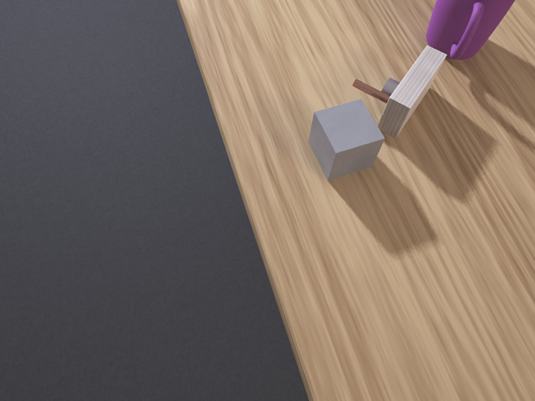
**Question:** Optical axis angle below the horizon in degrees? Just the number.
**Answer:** 62

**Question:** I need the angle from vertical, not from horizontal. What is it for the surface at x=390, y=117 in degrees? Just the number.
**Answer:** 0

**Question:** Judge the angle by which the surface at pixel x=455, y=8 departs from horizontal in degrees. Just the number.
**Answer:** 87

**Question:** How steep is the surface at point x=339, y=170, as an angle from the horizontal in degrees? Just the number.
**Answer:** 90

